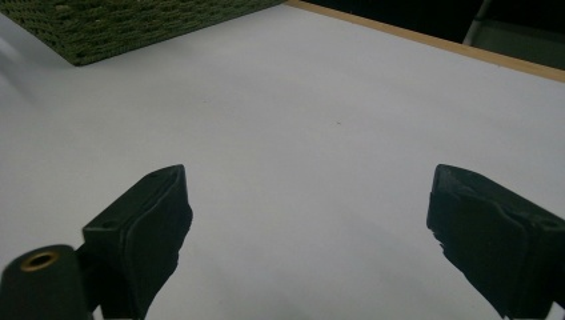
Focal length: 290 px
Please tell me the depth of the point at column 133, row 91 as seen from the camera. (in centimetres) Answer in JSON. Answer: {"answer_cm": 27.0}
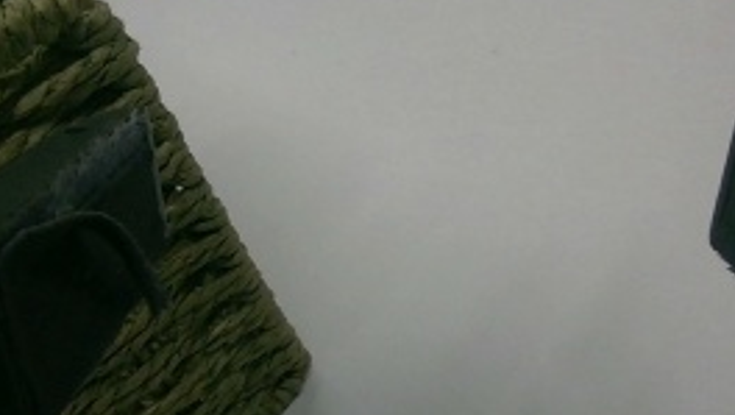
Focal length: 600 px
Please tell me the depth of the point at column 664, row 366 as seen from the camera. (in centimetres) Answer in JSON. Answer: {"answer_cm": 14.7}
